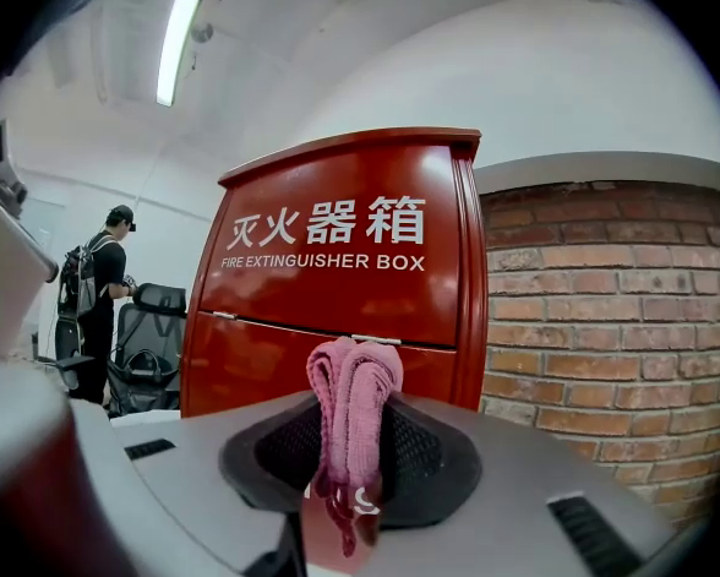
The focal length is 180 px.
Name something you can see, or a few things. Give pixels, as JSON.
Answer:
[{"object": "folded pink cloth", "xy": [352, 398]}]

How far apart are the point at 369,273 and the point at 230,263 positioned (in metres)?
0.163

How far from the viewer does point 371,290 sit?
0.141 m

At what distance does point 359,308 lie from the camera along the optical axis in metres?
0.140

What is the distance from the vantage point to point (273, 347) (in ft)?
0.491

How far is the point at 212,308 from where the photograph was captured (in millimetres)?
181

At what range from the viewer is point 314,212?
0.170 m

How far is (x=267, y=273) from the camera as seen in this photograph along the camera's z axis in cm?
16.9

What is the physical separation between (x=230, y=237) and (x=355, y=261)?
0.558 feet

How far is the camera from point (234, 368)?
154 mm

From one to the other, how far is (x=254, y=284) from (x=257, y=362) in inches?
2.98

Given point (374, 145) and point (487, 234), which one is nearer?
point (374, 145)

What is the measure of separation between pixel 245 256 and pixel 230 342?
0.093m

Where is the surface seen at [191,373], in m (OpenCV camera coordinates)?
(-0.212, 0.104, 0.169)

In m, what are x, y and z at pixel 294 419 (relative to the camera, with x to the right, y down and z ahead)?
(-0.028, 0.056, 0.066)

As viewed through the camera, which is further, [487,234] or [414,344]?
[487,234]

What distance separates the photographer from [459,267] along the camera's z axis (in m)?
0.129

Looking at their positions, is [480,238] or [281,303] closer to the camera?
[480,238]
